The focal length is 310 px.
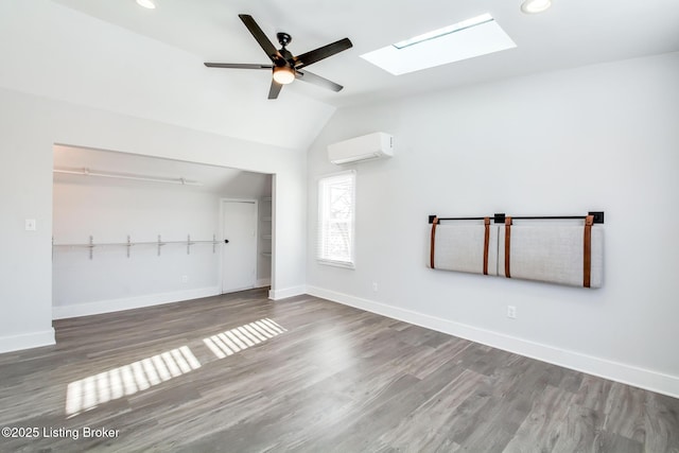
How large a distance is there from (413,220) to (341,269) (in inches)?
61.4

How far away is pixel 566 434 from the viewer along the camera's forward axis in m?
2.01

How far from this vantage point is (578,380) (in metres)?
2.71

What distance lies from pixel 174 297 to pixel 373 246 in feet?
11.1

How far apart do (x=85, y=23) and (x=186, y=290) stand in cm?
385

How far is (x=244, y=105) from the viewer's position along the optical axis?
420 cm

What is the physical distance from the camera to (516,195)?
3248 millimetres

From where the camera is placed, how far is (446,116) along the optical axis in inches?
149

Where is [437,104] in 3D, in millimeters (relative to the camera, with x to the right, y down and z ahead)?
(1216, -1512, 3867)

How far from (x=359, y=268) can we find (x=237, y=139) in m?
2.69

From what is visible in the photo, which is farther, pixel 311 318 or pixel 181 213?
pixel 181 213

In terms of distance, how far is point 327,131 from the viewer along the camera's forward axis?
206 inches

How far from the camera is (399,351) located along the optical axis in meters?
3.22

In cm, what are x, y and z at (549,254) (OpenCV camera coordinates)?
(198, 26, 295)

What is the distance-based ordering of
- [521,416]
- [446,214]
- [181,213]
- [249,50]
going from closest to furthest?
[521,416] < [249,50] < [446,214] < [181,213]

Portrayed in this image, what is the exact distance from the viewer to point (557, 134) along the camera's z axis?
301 centimetres

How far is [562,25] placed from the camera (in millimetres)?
2396

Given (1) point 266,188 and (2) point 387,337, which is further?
(1) point 266,188

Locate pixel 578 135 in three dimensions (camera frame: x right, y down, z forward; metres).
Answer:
(2.23, -0.85, 2.91)

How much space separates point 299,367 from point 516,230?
2.51 m

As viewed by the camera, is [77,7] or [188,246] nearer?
[77,7]

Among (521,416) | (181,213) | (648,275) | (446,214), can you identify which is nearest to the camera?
(521,416)

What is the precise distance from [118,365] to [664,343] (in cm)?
468
